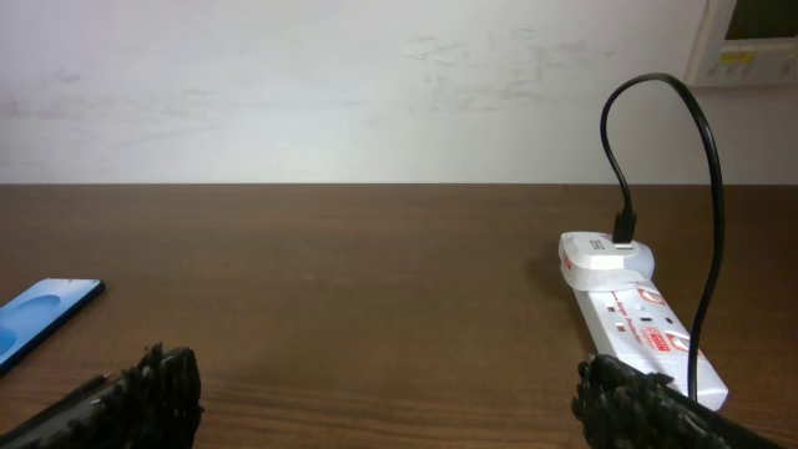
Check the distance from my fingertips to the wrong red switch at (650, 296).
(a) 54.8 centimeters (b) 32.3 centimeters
(b)

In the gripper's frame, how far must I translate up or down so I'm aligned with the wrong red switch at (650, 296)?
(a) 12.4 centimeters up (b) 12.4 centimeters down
(b)

